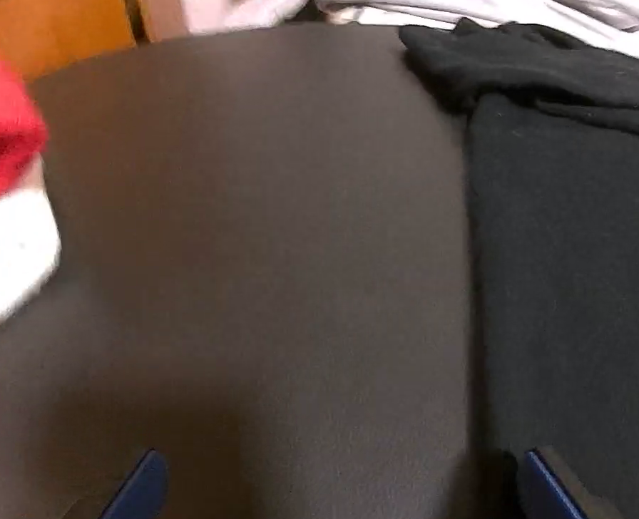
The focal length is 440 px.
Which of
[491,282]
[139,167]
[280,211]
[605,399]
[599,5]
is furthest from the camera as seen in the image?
[599,5]

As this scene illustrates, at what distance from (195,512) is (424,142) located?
224 mm

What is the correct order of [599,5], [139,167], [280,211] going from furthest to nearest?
[599,5] > [139,167] > [280,211]

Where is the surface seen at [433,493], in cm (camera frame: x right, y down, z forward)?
(3.6, 7.2, 12.0)

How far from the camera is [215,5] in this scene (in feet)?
3.905

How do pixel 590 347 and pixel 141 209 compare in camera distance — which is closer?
pixel 590 347

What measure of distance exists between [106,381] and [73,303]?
54 mm

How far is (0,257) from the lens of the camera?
0.182 metres

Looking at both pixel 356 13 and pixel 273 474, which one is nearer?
pixel 273 474

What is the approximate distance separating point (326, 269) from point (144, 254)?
9.2cm

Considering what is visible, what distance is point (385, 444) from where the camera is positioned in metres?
0.133

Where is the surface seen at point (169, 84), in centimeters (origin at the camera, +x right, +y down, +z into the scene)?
(-13.4, -16.0, 35.8)

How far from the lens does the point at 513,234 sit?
7.24 inches

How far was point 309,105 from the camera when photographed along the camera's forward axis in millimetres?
294

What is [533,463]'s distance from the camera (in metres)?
0.092

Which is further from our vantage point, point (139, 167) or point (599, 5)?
point (599, 5)

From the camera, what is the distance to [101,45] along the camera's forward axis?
831 millimetres

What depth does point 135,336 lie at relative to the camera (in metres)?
0.173

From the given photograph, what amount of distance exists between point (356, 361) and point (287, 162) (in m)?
0.133

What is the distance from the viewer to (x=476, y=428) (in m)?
0.133

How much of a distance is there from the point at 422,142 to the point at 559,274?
0.119 metres

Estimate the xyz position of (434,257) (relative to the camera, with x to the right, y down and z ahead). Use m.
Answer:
(0.050, -0.002, 0.187)

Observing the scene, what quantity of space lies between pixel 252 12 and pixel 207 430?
60.0 cm
